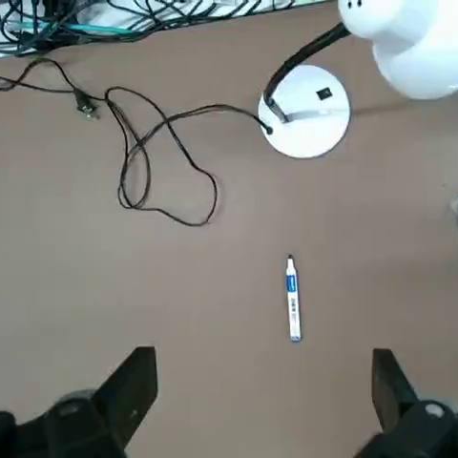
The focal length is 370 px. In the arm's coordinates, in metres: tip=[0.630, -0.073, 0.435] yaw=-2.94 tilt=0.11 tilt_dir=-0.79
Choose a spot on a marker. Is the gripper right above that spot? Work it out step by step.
Marker: at (293, 300)
Going straight down, the gripper lands at: (302, 256)
Gap right in the image: about -0.014 m
Gap up in the image: about -0.068 m
Image right, in the arm's axes = (cos(yaw), sin(yaw)) = (cos(-2.94), sin(-2.94)) = (-0.980, -0.200)
Image up, in the arm's axes = (-sin(yaw), cos(yaw)) = (0.200, -0.980)
Move = gap right * image right + gap up * image up = -0.014 * (-0.980, -0.200) + (-0.068) * (0.200, -0.980) = (0.000, 0.069) m
Goal = tip + move = (0.630, -0.073) + (0.000, 0.069) = (0.630, -0.004) m
Length of the move = sqrt(0.000^2 + 0.069^2) = 0.069 m
Lined up (within 0.02 m)? 0.069 >= 0.02, so no
